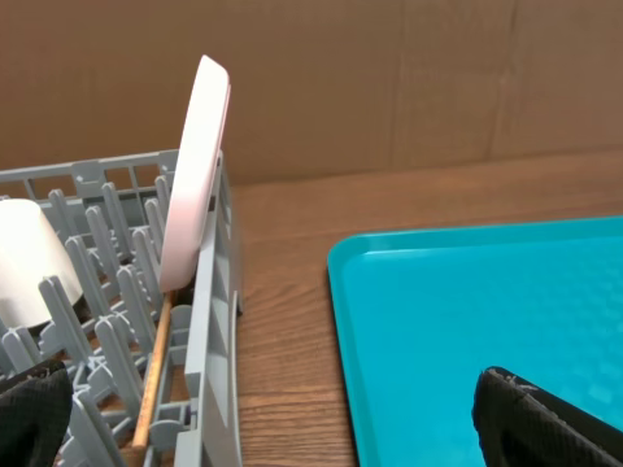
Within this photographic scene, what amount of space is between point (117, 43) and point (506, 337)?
524 mm

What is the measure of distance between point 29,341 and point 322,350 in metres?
0.200

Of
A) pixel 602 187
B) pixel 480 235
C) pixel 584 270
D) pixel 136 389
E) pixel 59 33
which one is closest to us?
pixel 136 389

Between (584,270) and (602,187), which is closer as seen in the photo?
(584,270)

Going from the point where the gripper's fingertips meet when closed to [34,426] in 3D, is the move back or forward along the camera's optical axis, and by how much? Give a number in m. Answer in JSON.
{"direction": "back", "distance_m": 0.018}

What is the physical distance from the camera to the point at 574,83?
598mm

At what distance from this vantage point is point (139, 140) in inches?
22.26

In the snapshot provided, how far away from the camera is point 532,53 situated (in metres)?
0.568

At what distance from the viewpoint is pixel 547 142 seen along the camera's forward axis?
0.641m

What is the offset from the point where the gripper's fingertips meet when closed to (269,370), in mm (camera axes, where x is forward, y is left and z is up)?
(219, 23, -69)

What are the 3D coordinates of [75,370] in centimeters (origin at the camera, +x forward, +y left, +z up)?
(29.5, 17.3, -10.1)

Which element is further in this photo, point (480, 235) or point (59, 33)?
point (59, 33)

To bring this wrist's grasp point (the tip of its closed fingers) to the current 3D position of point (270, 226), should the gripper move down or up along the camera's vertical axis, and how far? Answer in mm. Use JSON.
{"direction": "up", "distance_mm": 42}

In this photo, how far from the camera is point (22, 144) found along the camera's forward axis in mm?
550

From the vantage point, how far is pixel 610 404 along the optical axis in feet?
0.919

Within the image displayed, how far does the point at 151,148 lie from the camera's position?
0.571 metres

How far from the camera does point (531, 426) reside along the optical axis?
0.259 ft

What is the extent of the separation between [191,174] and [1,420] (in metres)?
0.180

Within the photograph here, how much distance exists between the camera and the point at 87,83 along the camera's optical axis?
1.700 feet

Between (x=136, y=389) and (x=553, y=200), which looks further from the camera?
(x=553, y=200)

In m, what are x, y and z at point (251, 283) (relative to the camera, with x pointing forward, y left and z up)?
(0.407, 0.059, -0.048)

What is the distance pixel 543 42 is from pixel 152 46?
1.622 feet

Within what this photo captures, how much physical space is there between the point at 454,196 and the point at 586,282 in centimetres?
18.9

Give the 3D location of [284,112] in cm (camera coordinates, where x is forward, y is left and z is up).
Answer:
(56.7, 3.7, 16.3)

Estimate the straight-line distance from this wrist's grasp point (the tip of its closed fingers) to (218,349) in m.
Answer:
0.147

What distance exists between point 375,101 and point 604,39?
0.299 metres

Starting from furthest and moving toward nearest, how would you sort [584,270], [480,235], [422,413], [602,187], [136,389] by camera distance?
[602,187] > [480,235] > [584,270] > [422,413] > [136,389]
